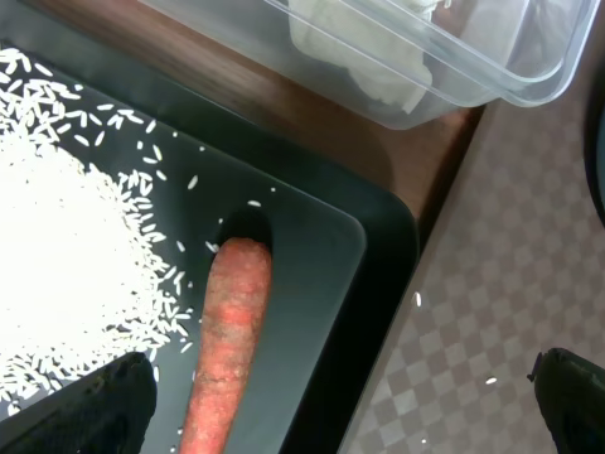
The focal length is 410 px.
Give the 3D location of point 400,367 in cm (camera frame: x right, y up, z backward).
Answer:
(5.4, -7.7, -21.9)

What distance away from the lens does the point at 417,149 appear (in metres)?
0.226

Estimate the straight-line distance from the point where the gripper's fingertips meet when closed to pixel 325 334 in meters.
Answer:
0.118

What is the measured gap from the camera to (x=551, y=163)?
0.245 metres

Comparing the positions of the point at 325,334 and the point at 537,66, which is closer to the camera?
the point at 537,66

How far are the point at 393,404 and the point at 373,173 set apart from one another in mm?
126

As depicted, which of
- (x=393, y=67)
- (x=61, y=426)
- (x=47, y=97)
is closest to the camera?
(x=61, y=426)

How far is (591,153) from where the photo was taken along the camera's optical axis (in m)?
0.253

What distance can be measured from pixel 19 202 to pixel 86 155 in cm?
3.2

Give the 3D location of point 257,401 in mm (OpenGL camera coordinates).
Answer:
(-21, -86, -203)

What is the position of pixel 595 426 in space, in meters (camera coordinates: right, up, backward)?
(0.054, -0.037, -0.070)

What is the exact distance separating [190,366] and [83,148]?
109 millimetres

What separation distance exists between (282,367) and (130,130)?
133 millimetres

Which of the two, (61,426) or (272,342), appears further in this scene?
(272,342)

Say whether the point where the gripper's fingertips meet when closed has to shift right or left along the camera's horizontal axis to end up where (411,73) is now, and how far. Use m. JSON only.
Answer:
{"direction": "right", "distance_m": 0.036}

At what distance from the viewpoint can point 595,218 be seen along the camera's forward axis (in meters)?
0.252

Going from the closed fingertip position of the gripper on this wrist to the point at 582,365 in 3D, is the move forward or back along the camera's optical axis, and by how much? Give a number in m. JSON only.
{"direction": "back", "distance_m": 0.018}

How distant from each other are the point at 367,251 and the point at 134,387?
137 millimetres

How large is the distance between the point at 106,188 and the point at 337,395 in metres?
0.141

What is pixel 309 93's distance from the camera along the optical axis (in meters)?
0.213

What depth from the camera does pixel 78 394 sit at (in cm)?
7.9

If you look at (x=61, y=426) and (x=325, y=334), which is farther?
(x=325, y=334)

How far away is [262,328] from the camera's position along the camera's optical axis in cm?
20.4

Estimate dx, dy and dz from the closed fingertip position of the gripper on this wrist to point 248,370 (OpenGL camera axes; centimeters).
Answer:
(-3.2, -2.9, -8.8)

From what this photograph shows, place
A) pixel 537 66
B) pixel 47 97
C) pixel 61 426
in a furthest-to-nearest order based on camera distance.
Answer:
pixel 47 97 > pixel 537 66 > pixel 61 426

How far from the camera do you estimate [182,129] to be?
19.5 cm

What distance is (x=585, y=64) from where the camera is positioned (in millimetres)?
253
